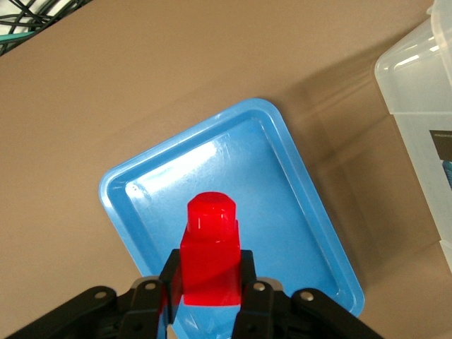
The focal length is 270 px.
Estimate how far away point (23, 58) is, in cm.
36.9
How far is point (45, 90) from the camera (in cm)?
37.5
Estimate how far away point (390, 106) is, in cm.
35.0
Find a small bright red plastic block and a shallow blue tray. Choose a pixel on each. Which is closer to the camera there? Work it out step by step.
Small bright red plastic block: at (210, 241), depth ≈ 13.7 cm
Shallow blue tray: at (241, 155), depth ≈ 37.4 cm
Compare the depths: 13.7 < 37.4
Answer: small bright red plastic block
